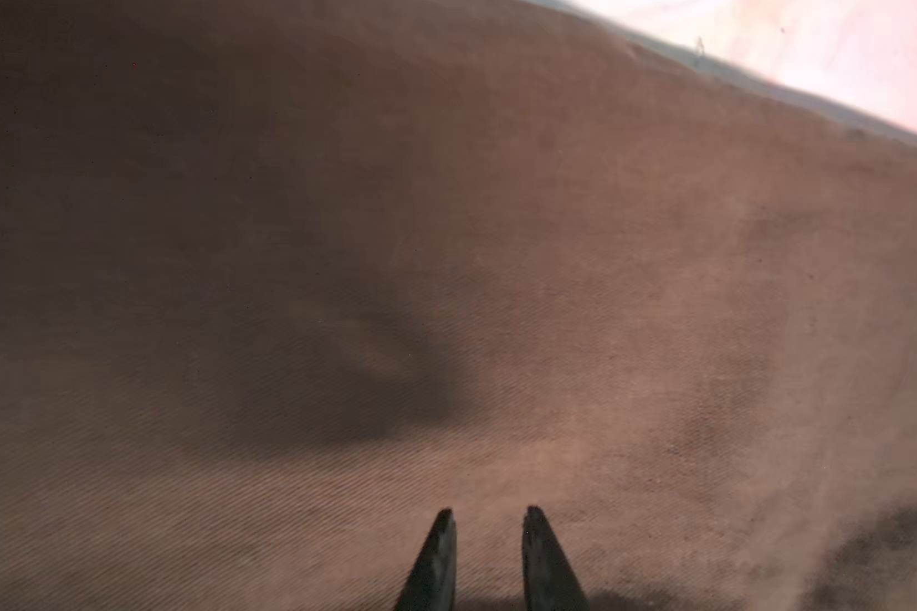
Q: I need the approach-axis distance from the fingertips to the cloth seen at 544,235. Tell me briefly.
A: 5.7 centimetres in the pointing direction.
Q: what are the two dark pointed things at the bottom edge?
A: gripper fingertips
Q: In the wrist camera image, what side-to-side and up-down translation aligns the tool tip with the cloth seen at 544,235? Tell me briefly.
A: Move 2.0 centimetres to the right and 5.2 centimetres up.
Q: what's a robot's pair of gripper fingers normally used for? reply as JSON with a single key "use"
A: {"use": "grasping and holding objects"}
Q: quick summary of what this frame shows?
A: A close-up of brownish woven fabric in partial shadow, with a bright pale area past a grey-blue edge at the top right and two dark gripper tips at the bottom.
